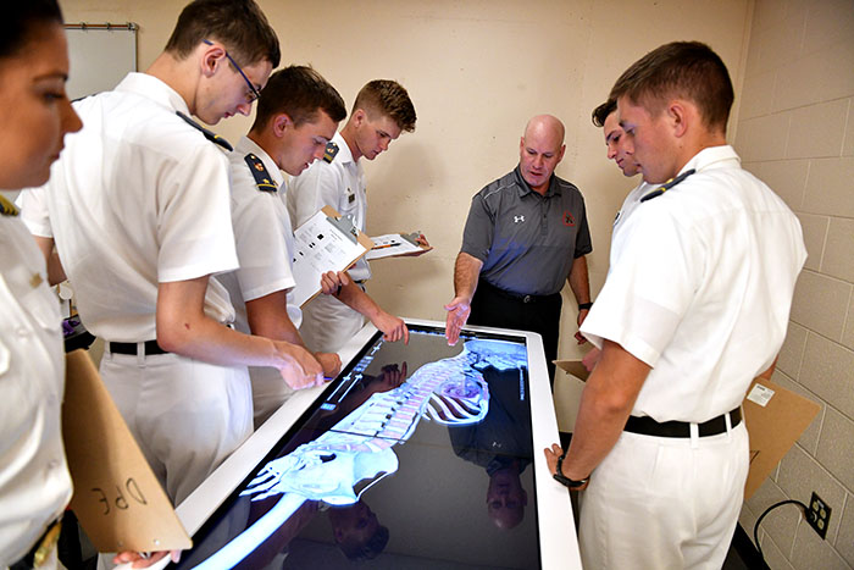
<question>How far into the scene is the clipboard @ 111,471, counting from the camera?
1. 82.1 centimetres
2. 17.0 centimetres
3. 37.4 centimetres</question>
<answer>1</answer>
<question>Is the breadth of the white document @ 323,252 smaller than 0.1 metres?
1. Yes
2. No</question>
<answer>2</answer>
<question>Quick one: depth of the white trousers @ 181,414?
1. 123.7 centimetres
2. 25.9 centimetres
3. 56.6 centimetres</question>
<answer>1</answer>
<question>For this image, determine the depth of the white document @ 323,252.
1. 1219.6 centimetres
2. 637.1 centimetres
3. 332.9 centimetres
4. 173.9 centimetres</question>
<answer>4</answer>
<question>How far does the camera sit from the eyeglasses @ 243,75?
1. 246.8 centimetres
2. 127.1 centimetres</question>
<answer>2</answer>
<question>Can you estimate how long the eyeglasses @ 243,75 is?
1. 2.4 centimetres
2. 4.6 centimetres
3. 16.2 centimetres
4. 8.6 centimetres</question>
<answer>3</answer>
